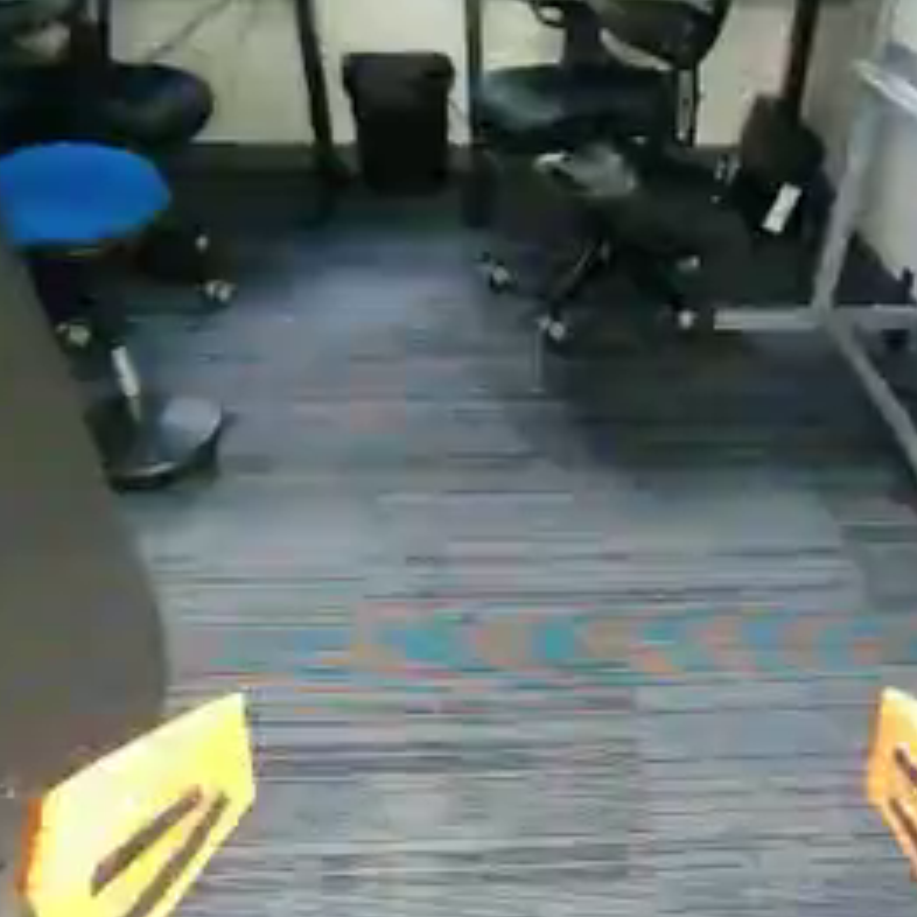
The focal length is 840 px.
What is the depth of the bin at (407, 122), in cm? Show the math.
Real size: about 30.7 cm
Opposite edges: (355, 122), (446, 122)
Size in the image = 446 - 355 = 91 px
Distance = focal length * real size / size in the image = 840 * 30.7 / 91 = 283.4 cm
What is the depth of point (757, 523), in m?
1.620
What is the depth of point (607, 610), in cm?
143.6
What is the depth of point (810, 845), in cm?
112.1
